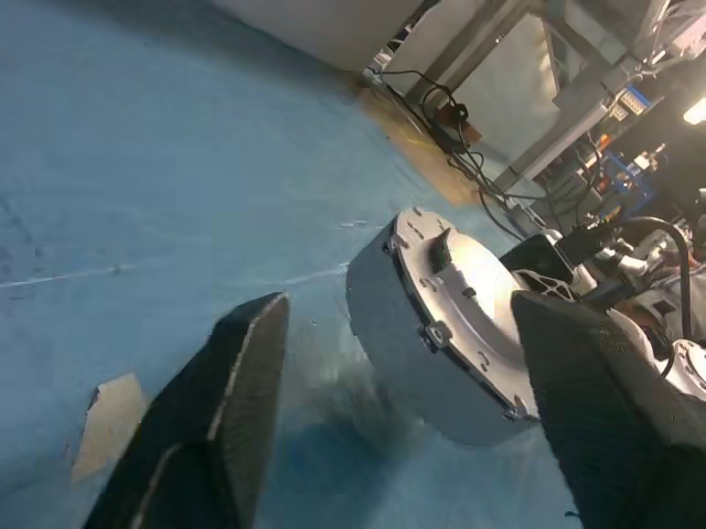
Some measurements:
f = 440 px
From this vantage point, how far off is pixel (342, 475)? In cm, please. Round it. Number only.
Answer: 18
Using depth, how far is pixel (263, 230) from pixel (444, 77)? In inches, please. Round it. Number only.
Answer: 33
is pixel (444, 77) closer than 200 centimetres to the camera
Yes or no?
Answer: yes
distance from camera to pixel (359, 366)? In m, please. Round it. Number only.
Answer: 0.24
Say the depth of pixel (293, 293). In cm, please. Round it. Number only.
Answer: 25
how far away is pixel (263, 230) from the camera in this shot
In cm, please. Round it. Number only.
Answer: 27
